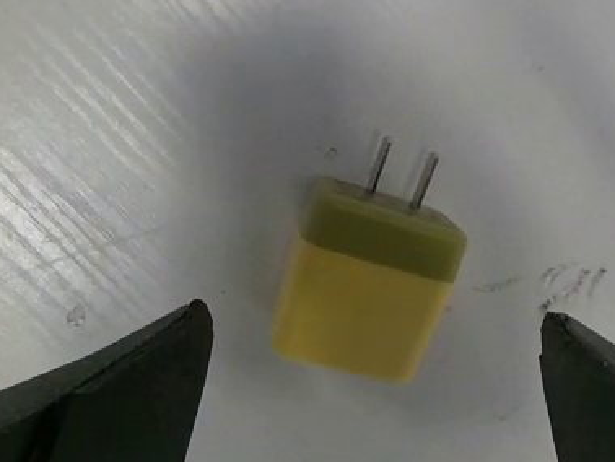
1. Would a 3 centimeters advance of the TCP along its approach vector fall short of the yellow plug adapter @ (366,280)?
no
